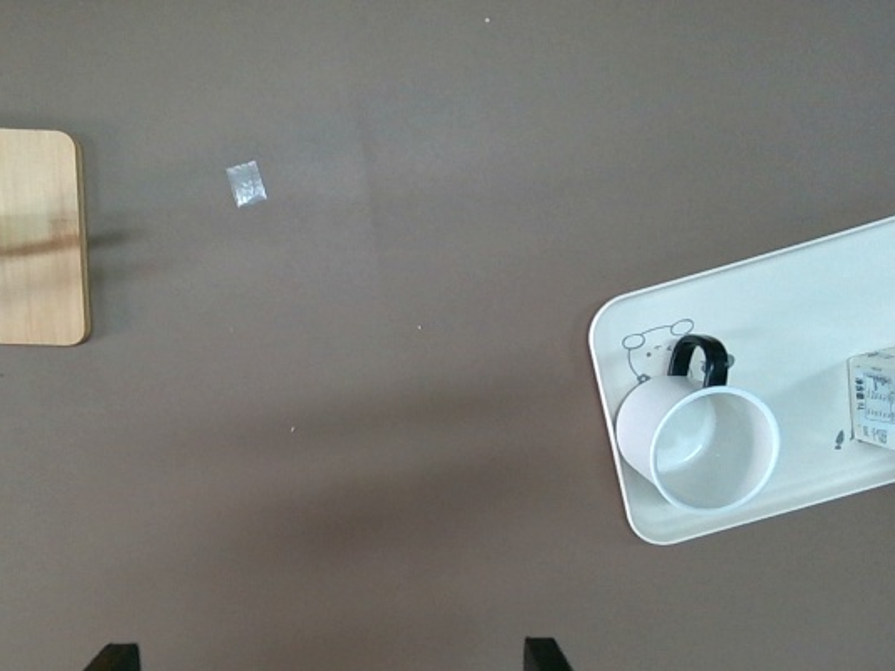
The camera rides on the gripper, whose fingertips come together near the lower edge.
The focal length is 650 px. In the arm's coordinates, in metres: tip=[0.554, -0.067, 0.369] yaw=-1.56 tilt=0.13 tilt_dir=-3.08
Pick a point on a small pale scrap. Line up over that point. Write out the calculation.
Small pale scrap: pixel (243, 185)
Where the gripper would land: (360, 386)
Gap right in the image ~ -0.086 m
Gap up in the image ~ 0.158 m
Image right, in the arm's axes = (cos(yaw), sin(yaw)) = (cos(-1.56), sin(-1.56)) = (0.011, -1.000)
Image up, in the arm's axes = (-sin(yaw), cos(yaw)) = (1.000, 0.011)
Move = gap right * image right + gap up * image up = -0.086 * (0.011, -1.000) + 0.158 * (1.000, 0.011) = (0.157, 0.088) m
Target = tip + move = (0.554, -0.067) + (0.157, 0.088) = (0.711, 0.021) m
Length of the move = sqrt(0.157**2 + 0.088**2) = 0.180 m
Lined up already (within 0.02 m)? 0.180 >= 0.02, so no
